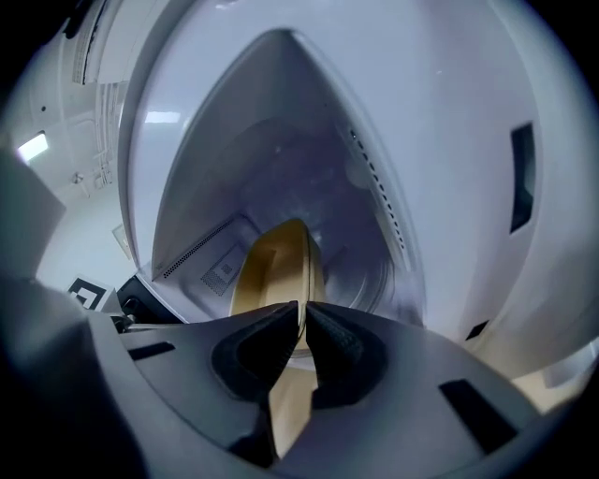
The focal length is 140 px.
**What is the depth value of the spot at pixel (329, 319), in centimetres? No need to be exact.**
8

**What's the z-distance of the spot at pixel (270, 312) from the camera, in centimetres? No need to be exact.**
8

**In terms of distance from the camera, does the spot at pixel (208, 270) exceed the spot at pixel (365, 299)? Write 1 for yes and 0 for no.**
1

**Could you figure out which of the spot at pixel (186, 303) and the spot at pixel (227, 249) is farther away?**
spot at pixel (227, 249)

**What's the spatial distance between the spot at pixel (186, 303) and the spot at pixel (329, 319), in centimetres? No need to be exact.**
24

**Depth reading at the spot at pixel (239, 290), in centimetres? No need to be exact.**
18

